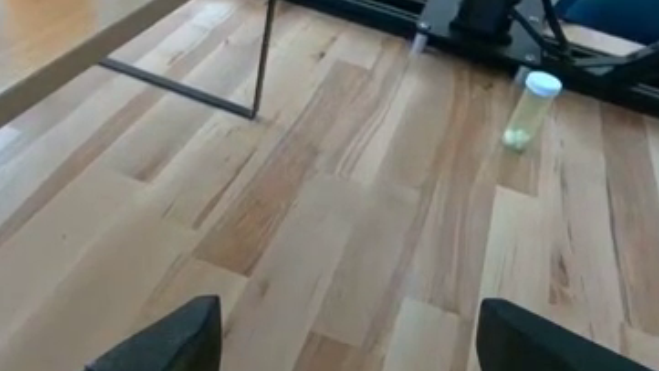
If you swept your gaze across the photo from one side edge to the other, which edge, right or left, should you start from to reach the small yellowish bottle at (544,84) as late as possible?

left

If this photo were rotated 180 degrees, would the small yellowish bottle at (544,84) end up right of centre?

no

